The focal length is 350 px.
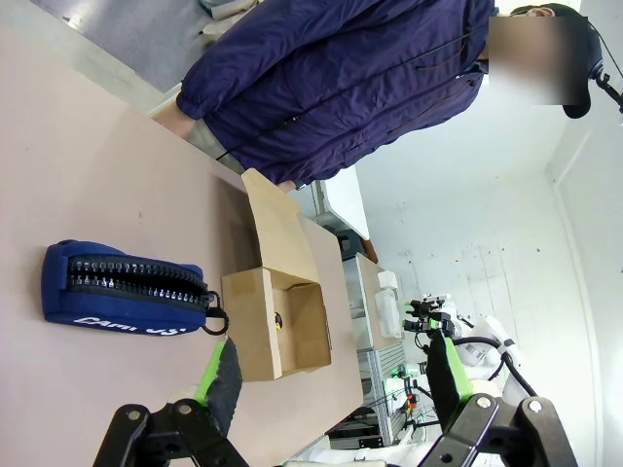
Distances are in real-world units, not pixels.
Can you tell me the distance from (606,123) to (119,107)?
281.7 cm

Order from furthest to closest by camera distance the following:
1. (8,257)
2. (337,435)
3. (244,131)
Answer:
1. (337,435)
2. (244,131)
3. (8,257)

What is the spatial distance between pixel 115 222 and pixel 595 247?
345.9 cm

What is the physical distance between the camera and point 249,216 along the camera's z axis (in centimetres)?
74.2

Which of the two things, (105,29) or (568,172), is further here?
(568,172)

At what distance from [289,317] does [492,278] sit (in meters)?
2.964

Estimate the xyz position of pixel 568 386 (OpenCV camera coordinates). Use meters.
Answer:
(2.569, 1.476, 2.625)

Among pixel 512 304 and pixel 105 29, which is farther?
pixel 512 304

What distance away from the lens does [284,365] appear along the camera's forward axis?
70.6 cm

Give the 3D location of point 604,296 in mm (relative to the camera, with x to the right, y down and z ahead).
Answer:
(2662, 522, 2386)

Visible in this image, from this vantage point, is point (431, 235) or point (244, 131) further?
point (431, 235)

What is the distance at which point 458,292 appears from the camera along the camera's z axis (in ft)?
10.585

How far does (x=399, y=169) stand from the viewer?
2.790 meters

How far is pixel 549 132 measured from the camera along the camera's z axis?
234.7 cm

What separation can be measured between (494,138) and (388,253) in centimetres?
158.2

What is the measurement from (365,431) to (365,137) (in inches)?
78.01

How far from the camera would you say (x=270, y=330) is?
539 mm

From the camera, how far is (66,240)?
313mm

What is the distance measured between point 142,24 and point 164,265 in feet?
6.225

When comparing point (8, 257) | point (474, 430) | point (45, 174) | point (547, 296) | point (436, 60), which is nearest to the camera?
point (474, 430)

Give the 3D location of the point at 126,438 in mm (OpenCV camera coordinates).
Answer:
(-51, 55, 77)

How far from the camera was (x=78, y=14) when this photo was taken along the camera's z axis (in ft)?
3.917

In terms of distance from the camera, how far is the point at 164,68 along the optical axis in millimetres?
1886
